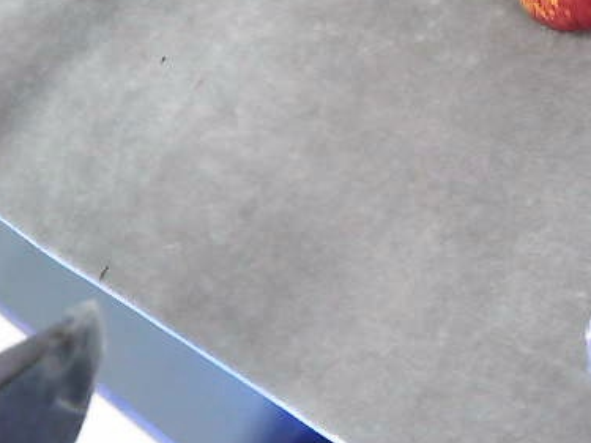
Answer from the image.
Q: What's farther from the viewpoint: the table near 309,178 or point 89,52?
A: point 89,52
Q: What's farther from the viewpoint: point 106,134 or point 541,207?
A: point 106,134
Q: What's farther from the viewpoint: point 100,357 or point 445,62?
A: point 445,62
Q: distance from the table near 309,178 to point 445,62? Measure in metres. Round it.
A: 0.11 m
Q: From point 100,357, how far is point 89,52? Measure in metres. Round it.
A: 0.46 m
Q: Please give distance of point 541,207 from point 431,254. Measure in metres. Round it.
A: 0.06 m
